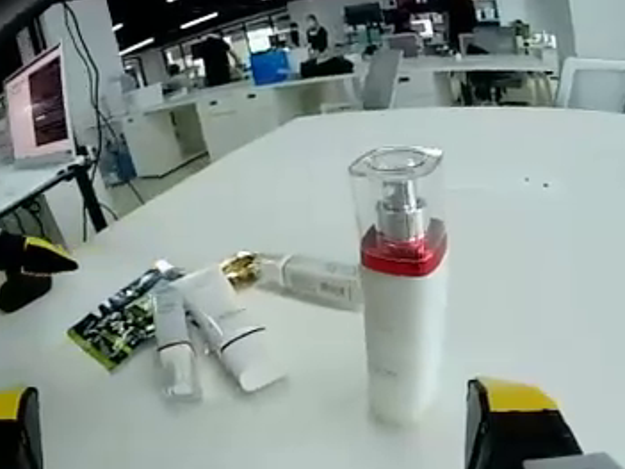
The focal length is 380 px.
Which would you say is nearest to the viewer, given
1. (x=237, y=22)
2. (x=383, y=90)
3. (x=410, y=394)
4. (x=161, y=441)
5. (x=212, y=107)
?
(x=410, y=394)

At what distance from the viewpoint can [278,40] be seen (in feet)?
17.35

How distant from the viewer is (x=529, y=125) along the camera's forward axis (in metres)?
0.75

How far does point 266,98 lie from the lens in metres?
2.69

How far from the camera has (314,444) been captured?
0.22 metres

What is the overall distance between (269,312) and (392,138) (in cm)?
58.4

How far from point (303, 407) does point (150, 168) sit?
154.19 inches

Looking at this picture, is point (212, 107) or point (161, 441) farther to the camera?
point (212, 107)

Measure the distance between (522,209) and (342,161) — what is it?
0.38m

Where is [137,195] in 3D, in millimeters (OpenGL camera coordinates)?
(-1672, 378, -3332)

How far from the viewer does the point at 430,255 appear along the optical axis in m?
0.16

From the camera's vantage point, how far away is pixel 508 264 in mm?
346

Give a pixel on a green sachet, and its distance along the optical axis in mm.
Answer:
(116, 312), 375 mm

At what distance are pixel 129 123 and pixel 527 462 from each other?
4.12 metres

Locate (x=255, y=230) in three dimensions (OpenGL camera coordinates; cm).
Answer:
(-7.9, 0.5, -51.7)

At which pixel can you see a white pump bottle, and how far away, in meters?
(403, 302), 0.171 meters

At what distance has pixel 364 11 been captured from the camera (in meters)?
5.07

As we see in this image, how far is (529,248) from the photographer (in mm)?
360

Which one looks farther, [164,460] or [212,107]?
[212,107]
